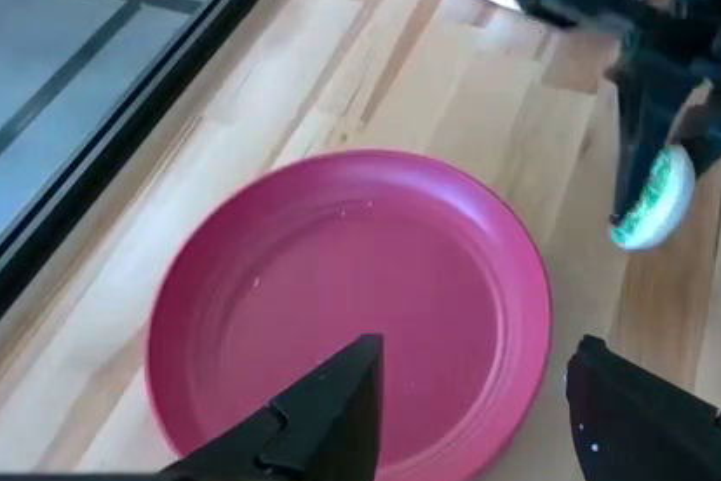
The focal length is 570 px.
the donut less than 7.6 cm from the end effector fingertips
Reply YES or NO.
NO.
